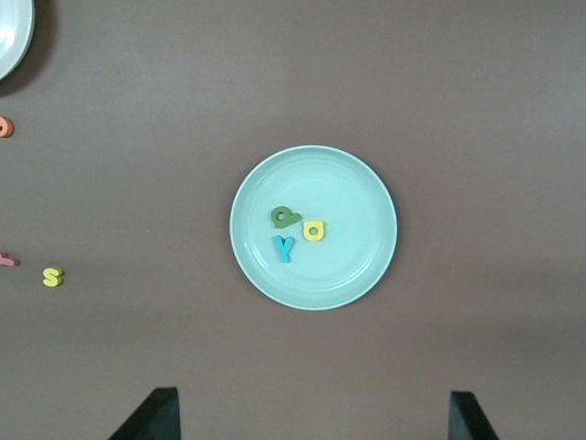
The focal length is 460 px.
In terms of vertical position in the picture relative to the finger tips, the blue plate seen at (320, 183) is further up.
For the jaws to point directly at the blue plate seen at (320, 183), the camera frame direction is up.
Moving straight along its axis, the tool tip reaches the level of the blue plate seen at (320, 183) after 405mm.
